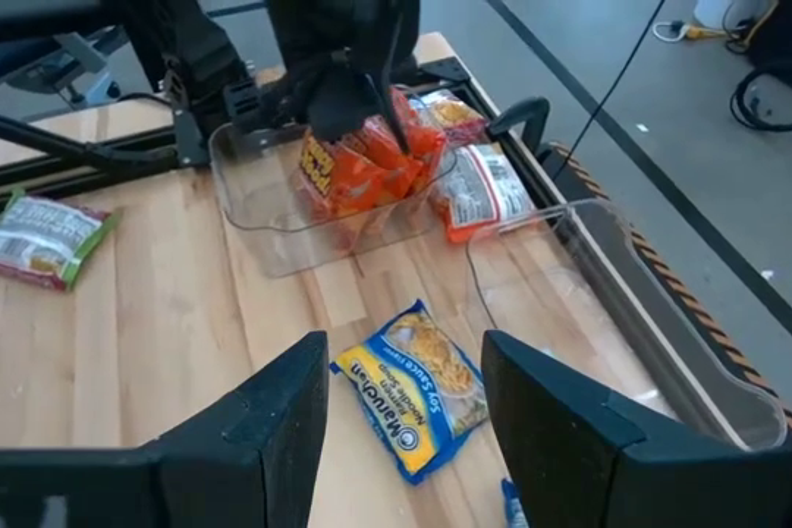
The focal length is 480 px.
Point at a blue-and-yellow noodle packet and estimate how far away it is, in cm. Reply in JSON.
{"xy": [417, 380], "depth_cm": 45.3}
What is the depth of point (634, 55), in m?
2.060
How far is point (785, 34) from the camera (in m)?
1.804
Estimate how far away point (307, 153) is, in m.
0.571
